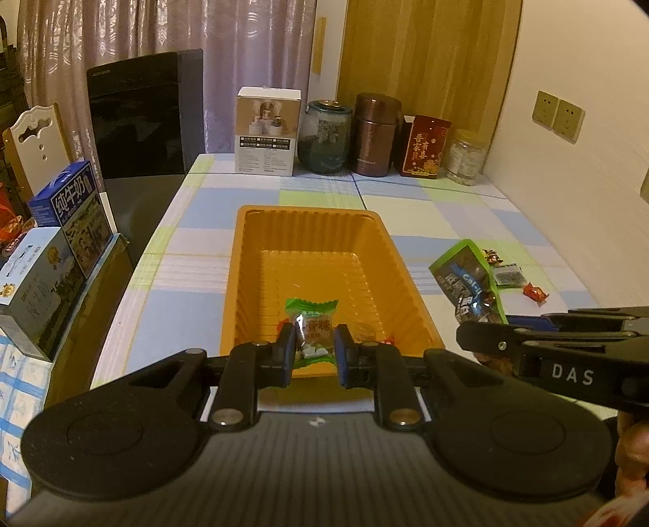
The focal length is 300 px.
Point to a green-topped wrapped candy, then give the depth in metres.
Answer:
(312, 328), 0.152 metres

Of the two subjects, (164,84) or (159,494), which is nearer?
(159,494)

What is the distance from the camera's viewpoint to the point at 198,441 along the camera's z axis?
0.164 feet

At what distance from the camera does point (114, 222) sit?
0.90 meters

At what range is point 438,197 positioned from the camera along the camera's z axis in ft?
2.22

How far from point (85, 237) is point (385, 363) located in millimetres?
913

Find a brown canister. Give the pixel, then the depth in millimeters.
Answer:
(375,136), 662 millimeters

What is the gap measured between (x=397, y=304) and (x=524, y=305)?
0.26m

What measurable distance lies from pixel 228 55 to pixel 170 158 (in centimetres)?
84.7

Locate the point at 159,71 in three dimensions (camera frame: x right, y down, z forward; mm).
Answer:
(-421, -497, 622)

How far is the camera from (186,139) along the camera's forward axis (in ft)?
2.65

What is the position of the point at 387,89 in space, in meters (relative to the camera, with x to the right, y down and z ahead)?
(0.183, -0.428, 0.676)

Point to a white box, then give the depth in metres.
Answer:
(266,134), 0.602 metres

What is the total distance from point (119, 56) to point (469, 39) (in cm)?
159.0

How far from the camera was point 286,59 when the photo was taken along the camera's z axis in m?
1.28

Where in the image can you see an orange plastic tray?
(252, 284)

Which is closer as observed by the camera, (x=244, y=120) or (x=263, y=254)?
(x=263, y=254)

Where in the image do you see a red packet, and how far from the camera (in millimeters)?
(424, 148), 692 millimeters

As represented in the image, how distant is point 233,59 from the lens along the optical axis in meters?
1.26

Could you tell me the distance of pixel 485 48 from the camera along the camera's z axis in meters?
0.59

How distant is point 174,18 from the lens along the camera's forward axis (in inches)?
40.81

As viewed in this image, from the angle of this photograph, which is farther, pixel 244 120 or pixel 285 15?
pixel 285 15
